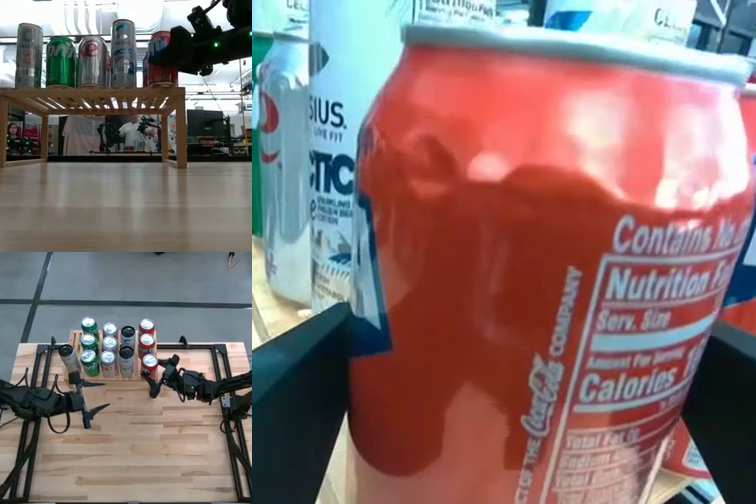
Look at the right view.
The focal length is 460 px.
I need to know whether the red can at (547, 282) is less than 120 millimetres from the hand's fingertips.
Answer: Yes
